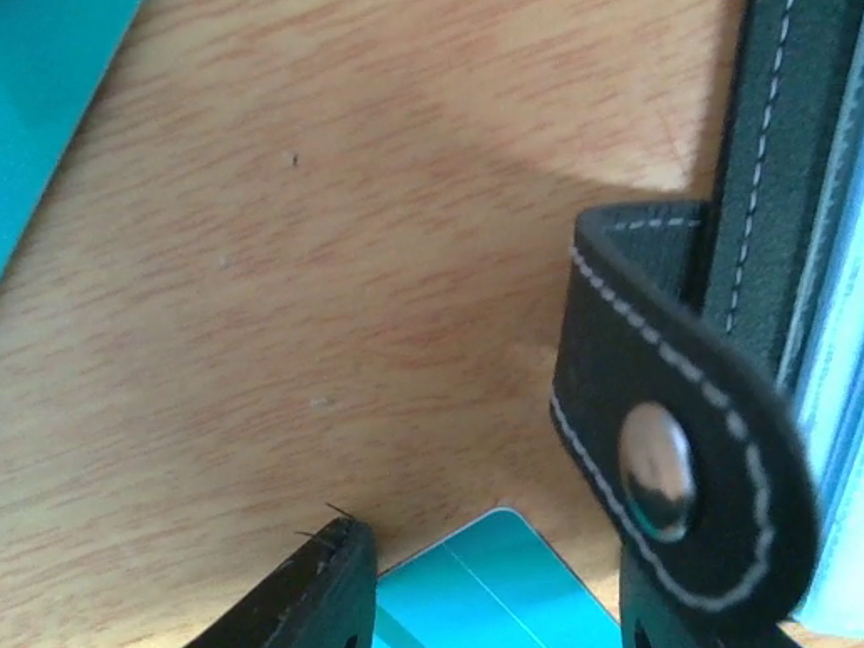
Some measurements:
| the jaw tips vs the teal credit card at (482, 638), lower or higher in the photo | higher |
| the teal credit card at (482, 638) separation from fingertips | 1.9 cm |
